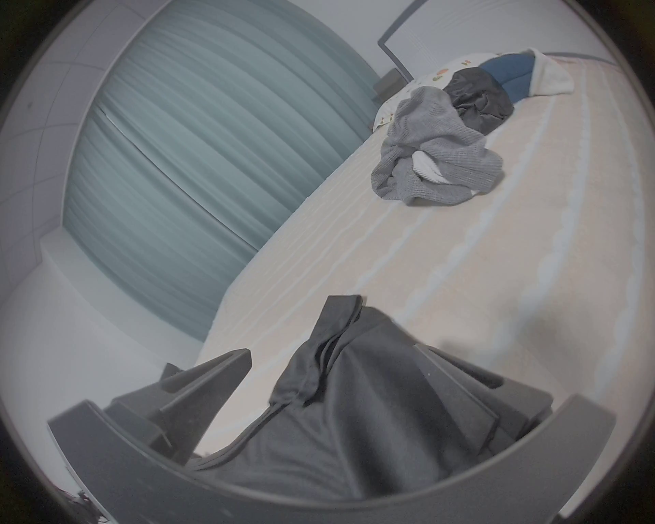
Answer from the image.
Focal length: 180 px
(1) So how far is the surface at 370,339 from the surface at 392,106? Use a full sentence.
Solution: The actual distance between the surface at 370,339 and the surface at 392,106 is close to 1.000 m.
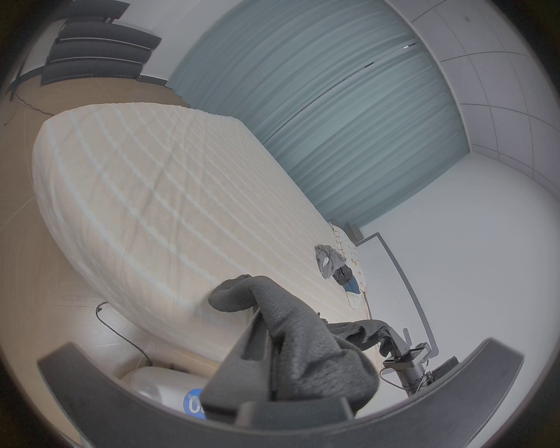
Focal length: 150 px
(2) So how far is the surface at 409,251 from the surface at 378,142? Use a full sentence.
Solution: The actual distance between the surface at 409,251 and the surface at 378,142 is close to 1.223 m.
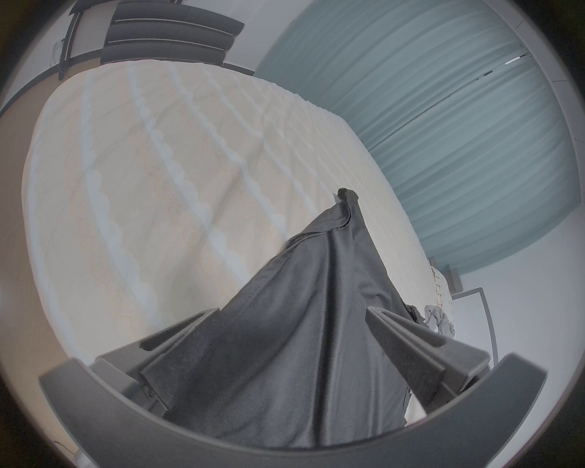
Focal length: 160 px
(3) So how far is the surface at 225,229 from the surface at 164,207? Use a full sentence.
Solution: The actual distance between the surface at 225,229 and the surface at 164,207 is close to 0.058 m.
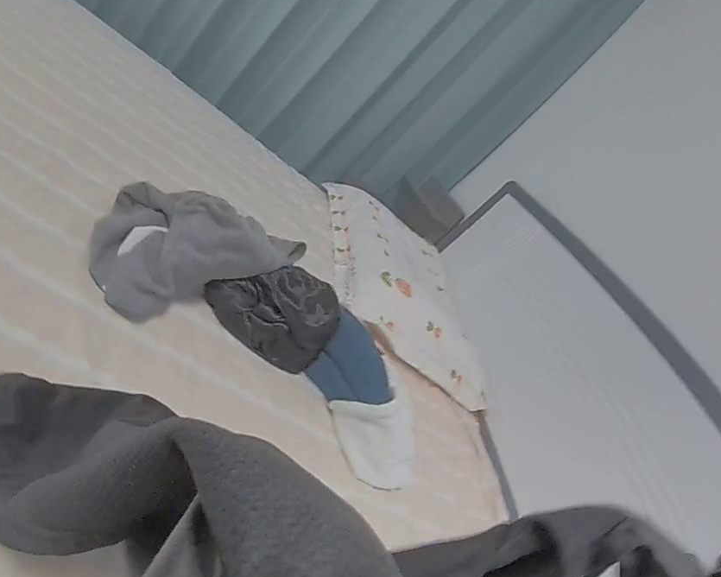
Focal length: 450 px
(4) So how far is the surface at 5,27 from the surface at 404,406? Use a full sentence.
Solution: The actual distance between the surface at 5,27 and the surface at 404,406 is close to 0.951 m.
